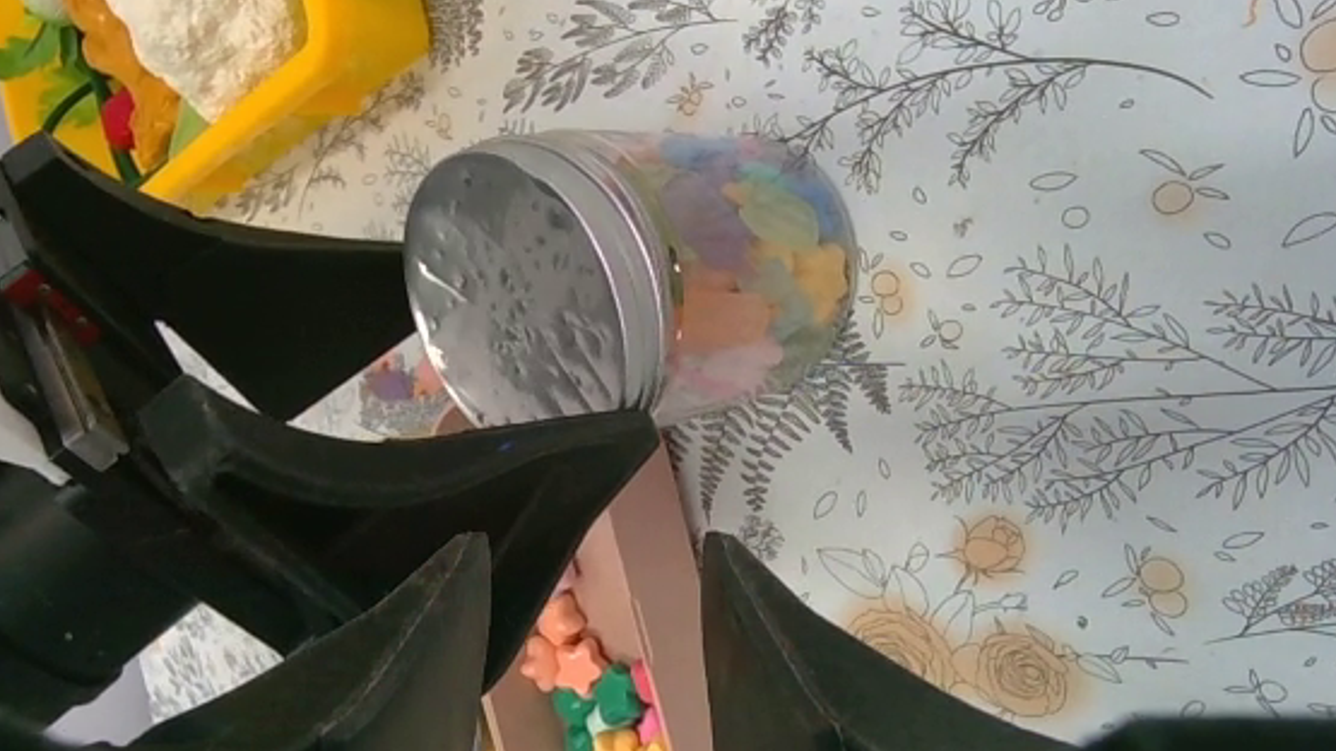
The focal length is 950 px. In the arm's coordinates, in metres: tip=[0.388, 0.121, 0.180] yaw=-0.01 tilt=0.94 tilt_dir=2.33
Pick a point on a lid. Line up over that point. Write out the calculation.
Lid: pixel (530, 280)
Spot straight below the gripper: (1004, 395)
Error right in the picture ≈ -0.079 m
Error up in the picture ≈ 0.033 m
Picture right, in the arm's axes = (cos(yaw), sin(yaw)) = (cos(-0.01), sin(-0.01)) = (1.000, -0.010)
Picture up, in the arm's axes = (-sin(yaw), cos(yaw)) = (0.010, 1.000)
Move = error right * picture right + error up * picture up = -0.079 * (1.000, -0.010) + 0.033 * (0.010, 1.000) = (-0.079, 0.034) m
Goal = tip + move = (0.388, 0.121) + (-0.079, 0.034) = (0.309, 0.155) m
Distance to move = sqrt((-0.079)^2 + 0.034^2) = 0.086 m
Already lined up (within 0.02 m)? 0.086 >= 0.02, so no
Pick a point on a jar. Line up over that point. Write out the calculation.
Jar: pixel (593, 268)
Spot straight below the gripper: (1004, 395)
Error right in the picture ≈ -0.057 m
Error up in the picture ≈ 0.038 m
Picture right, in the arm's axes = (cos(yaw), sin(yaw)) = (cos(-0.01), sin(-0.01)) = (1.000, -0.010)
Picture up, in the arm's axes = (-sin(yaw), cos(yaw)) = (0.010, 1.000)
Move = error right * picture right + error up * picture up = -0.057 * (1.000, -0.010) + 0.038 * (0.010, 1.000) = (-0.057, 0.039) m
Goal = tip + move = (0.388, 0.121) + (-0.057, 0.039) = (0.331, 0.160) m
Distance to move = sqrt((-0.057)^2 + 0.039^2) = 0.069 m
Already lined up (within 0.02 m)? 0.069 >= 0.02, so no
